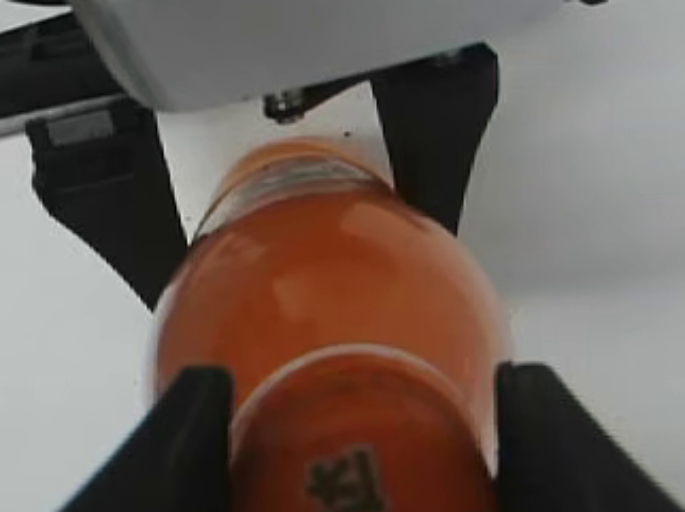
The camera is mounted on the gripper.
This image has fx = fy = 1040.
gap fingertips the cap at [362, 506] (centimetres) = 1.4
